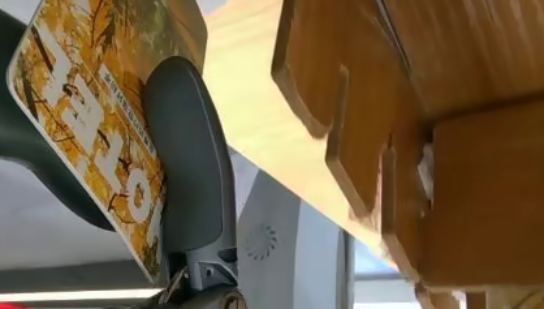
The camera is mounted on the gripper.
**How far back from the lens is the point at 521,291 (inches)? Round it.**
6 in from the camera.

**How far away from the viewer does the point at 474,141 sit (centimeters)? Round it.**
The camera is 16 cm from the point at 474,141.

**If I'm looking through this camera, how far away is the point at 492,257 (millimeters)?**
Somewhere near 145 mm.

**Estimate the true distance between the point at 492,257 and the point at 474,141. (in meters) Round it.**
Around 0.03 m.

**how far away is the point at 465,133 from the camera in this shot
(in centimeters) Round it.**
Around 16 cm.

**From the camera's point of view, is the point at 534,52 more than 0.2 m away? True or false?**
False.

